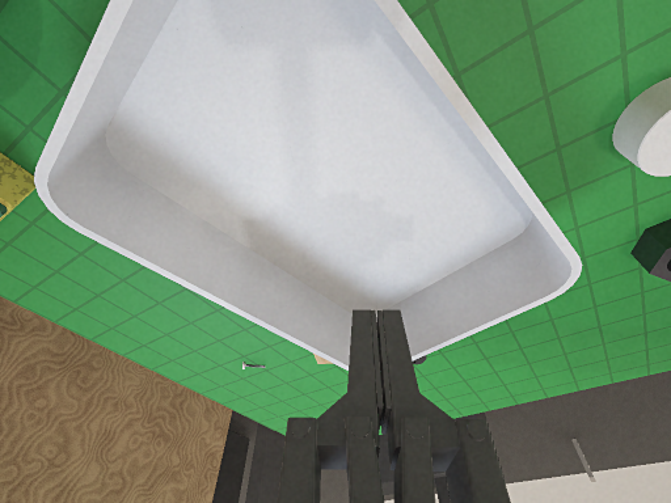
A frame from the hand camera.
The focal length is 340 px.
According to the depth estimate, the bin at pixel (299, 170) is 197 millimetres from the camera.
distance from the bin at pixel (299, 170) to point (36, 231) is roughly 189 millimetres
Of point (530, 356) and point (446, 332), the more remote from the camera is point (530, 356).
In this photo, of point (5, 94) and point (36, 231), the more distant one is point (36, 231).
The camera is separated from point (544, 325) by 303 millimetres.
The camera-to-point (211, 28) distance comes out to 149 millimetres.
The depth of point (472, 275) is 239 millimetres.
